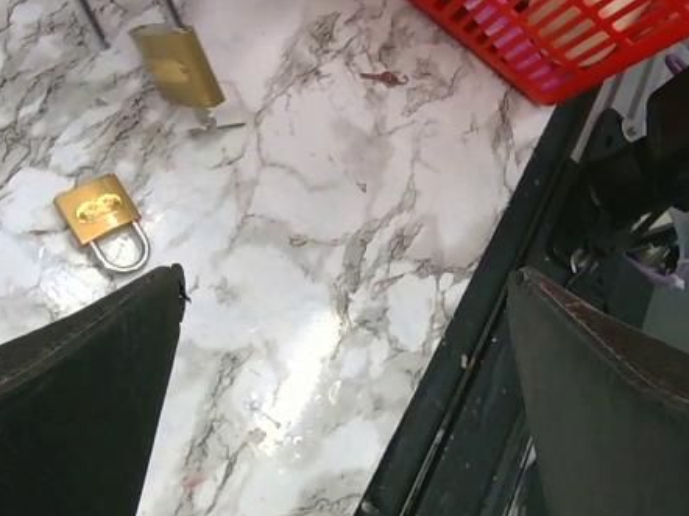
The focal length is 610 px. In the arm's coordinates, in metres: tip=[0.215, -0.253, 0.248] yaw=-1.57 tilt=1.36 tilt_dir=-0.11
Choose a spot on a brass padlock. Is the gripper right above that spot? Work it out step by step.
Brass padlock: pixel (97, 206)
Spot straight below the gripper: (173, 405)
Offset right in the picture ≈ -0.060 m
Offset up in the picture ≈ 0.102 m
Picture right, in the arm's axes = (cos(yaw), sin(yaw)) = (cos(-1.57), sin(-1.57)) = (0.001, -1.000)
Picture up, in the arm's axes = (-sin(yaw), cos(yaw)) = (1.000, 0.001)
Move = offset right * picture right + offset up * picture up = -0.060 * (0.001, -1.000) + 0.102 * (1.000, 0.001) = (0.102, 0.060) m
New position = tip + move = (0.215, -0.253) + (0.102, 0.060) = (0.317, -0.193) m
Distance to move = sqrt(0.102^2 + 0.060^2) = 0.118 m
Lined up (within 0.02 m)? 0.118 >= 0.02, so no
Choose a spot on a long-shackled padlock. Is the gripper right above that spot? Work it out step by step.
Long-shackled padlock: pixel (170, 49)
Spot straight below the gripper: (173, 405)
Offset right in the picture ≈ -0.040 m
Offset up in the picture ≈ 0.174 m
Picture right, in the arm's axes = (cos(yaw), sin(yaw)) = (cos(-1.57), sin(-1.57)) = (0.001, -1.000)
Picture up, in the arm's axes = (-sin(yaw), cos(yaw)) = (1.000, 0.001)
Move = offset right * picture right + offset up * picture up = -0.040 * (0.001, -1.000) + 0.174 * (1.000, 0.001) = (0.174, 0.040) m
New position = tip + move = (0.215, -0.253) + (0.174, 0.040) = (0.389, -0.213) m
Distance to move = sqrt(0.174^2 + 0.040^2) = 0.179 m
Lined up (within 0.02 m)? 0.179 >= 0.02, so no
